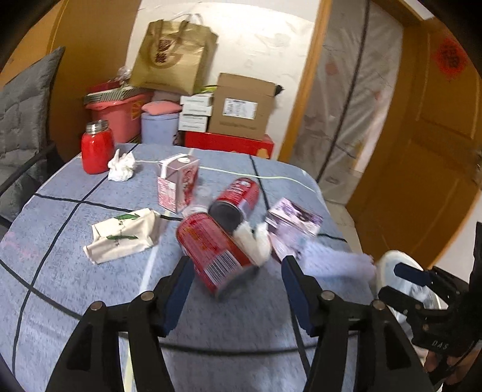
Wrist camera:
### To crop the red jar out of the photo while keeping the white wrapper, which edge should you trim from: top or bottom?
top

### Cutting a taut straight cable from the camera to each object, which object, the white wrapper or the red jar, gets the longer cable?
the red jar

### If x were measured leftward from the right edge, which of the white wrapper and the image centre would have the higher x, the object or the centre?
the object

